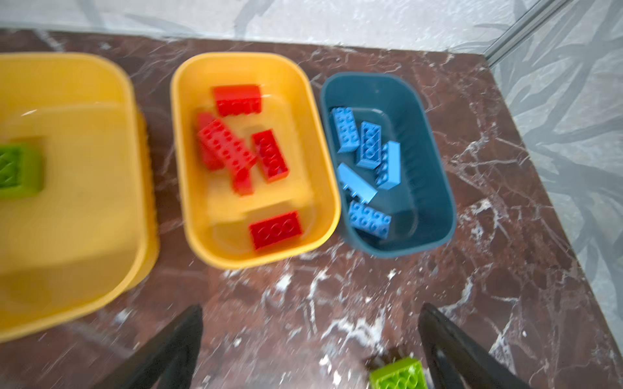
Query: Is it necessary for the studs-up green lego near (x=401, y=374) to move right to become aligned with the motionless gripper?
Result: no
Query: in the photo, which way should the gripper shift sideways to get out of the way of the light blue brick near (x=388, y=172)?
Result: left
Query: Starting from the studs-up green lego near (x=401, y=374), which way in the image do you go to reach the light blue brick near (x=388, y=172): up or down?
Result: up
